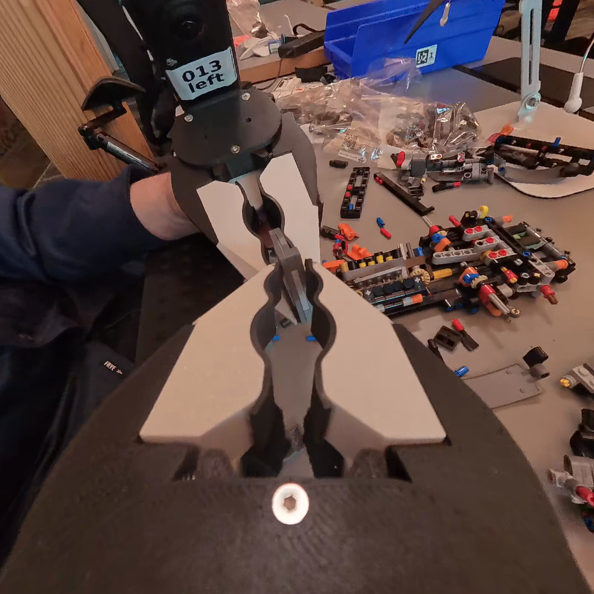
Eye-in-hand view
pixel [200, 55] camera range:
16.3 centimeters
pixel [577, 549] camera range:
15.6 centimeters
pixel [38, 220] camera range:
33.9 centimeters
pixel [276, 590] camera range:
4.1 centimeters
